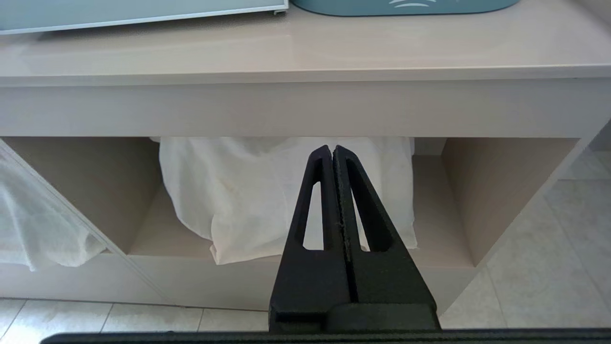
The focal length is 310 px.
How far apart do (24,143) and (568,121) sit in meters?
0.788

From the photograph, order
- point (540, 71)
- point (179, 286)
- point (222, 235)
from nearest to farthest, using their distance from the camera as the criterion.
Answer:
1. point (540, 71)
2. point (222, 235)
3. point (179, 286)

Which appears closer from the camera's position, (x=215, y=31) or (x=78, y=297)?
(x=215, y=31)

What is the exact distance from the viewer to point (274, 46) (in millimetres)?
373

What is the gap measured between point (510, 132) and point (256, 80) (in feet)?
1.058

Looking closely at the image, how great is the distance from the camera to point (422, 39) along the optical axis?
36.5 cm

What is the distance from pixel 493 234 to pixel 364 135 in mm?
399

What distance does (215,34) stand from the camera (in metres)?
0.398

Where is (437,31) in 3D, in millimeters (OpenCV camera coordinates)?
(160, -171, 375)

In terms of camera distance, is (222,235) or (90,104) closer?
(90,104)

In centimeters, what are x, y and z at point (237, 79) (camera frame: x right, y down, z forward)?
(-7.6, -10.4, 34.7)

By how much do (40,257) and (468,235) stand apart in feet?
3.408

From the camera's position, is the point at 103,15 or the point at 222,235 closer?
the point at 103,15

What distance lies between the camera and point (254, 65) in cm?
34.7

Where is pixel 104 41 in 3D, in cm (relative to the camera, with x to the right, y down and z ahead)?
(-26.2, -17.0, 40.3)

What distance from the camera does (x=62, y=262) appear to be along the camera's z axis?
778 millimetres

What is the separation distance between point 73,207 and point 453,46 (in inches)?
27.72

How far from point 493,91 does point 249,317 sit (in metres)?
0.972

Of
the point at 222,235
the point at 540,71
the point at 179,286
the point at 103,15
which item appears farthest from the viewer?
the point at 179,286

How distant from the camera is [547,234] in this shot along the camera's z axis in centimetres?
113.0

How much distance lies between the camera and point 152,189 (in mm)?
854

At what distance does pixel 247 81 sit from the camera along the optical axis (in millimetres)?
348

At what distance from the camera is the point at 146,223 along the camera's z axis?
806mm
